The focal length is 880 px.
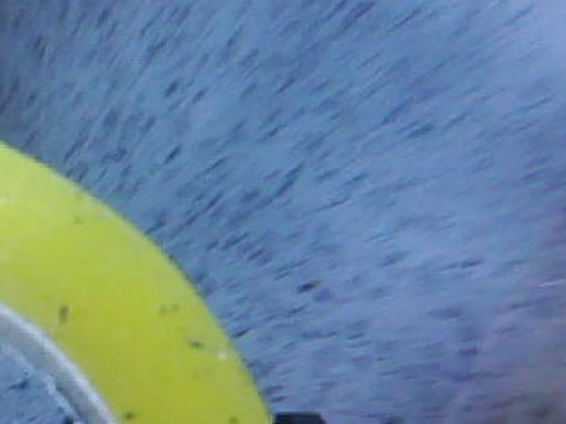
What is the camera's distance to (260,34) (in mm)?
189

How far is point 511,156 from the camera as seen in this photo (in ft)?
0.618

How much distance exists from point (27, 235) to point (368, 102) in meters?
0.117

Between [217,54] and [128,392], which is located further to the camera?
[217,54]

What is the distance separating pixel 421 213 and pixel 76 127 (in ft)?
0.243

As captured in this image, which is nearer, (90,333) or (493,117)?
(90,333)

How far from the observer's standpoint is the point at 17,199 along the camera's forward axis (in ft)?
0.274

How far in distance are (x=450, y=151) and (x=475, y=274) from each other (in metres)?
0.026

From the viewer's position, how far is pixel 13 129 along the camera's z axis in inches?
7.15

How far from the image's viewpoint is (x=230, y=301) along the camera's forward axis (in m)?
0.181

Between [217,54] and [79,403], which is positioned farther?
[217,54]

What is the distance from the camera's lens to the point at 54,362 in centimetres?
8.3

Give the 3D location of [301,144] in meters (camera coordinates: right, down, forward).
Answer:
(0.004, -0.014, 0.187)

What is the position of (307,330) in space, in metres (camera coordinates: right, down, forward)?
(0.005, 0.024, 0.181)

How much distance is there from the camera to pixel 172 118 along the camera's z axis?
0.184 meters

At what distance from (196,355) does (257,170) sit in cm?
10.1

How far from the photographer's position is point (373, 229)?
7.30 inches

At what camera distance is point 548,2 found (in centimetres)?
19.5

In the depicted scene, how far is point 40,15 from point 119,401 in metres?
0.121

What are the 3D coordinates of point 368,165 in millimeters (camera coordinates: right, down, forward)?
(18, -10, 188)
